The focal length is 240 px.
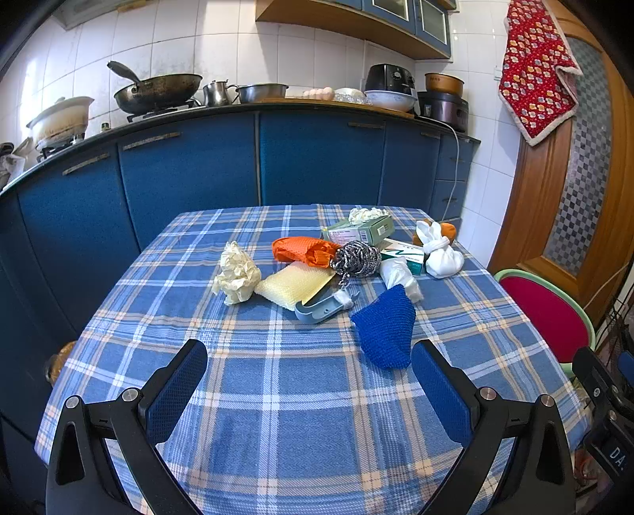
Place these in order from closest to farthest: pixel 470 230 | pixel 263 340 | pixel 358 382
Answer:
pixel 358 382, pixel 263 340, pixel 470 230

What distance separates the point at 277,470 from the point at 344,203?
819 mm

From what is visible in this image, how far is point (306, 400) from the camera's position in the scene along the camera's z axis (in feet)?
0.548

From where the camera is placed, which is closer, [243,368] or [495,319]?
[243,368]

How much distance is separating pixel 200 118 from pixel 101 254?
45.4cm

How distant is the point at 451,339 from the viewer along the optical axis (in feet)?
0.685

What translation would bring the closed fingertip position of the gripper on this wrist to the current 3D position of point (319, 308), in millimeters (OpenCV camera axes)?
(8, 3, 111)

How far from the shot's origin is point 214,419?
0.148 metres

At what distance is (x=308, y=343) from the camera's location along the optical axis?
21.4 cm

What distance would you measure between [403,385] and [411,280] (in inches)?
4.40

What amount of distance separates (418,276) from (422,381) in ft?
0.758

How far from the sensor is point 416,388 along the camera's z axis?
0.558 ft

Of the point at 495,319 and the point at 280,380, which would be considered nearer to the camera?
the point at 280,380

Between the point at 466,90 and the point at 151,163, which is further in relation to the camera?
the point at 466,90

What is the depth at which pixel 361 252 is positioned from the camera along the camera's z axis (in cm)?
27.2

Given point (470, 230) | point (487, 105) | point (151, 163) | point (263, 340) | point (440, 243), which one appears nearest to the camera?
point (263, 340)

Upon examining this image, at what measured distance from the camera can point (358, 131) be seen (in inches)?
27.84

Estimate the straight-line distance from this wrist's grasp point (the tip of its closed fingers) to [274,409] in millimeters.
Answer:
79

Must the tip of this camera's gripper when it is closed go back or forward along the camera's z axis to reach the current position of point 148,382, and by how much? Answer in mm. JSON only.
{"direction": "back", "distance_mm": 63}

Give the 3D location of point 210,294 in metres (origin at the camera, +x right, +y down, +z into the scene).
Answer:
(-0.118, 0.029, 0.269)

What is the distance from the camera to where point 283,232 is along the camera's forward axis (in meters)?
0.405

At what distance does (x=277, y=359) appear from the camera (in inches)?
7.81

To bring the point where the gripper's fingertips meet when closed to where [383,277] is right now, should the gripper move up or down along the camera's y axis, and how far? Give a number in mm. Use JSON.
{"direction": "up", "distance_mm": 26}

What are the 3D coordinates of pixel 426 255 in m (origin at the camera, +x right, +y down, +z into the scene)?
(0.162, -0.021, 0.318)

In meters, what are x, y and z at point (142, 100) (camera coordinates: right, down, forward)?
(-0.517, -0.517, 0.472)

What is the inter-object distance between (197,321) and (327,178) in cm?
65.1

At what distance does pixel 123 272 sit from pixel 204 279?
0.482 meters
